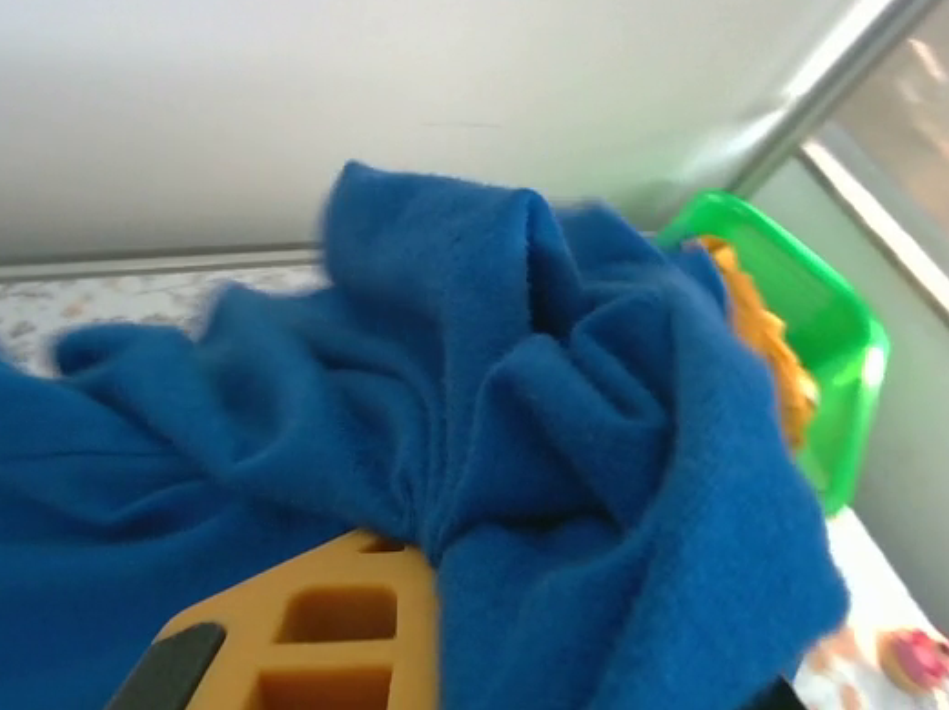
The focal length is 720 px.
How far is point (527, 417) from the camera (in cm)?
7.8
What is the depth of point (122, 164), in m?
0.537
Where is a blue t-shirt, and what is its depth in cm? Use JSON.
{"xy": [556, 437], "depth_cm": 7.4}
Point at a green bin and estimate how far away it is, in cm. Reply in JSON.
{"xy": [833, 386], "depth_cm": 75.8}
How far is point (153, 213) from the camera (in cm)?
58.9
